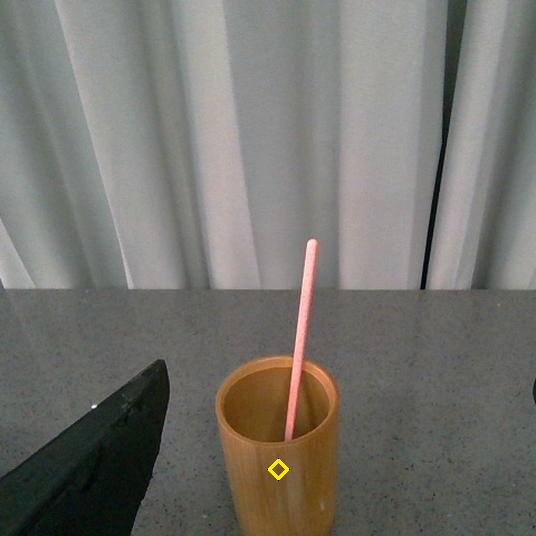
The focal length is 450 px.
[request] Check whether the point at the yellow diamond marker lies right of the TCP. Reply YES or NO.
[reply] NO
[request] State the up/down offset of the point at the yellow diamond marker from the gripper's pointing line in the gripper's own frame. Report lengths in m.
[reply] down by 0.17
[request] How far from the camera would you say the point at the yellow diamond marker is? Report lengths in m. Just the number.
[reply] 0.27
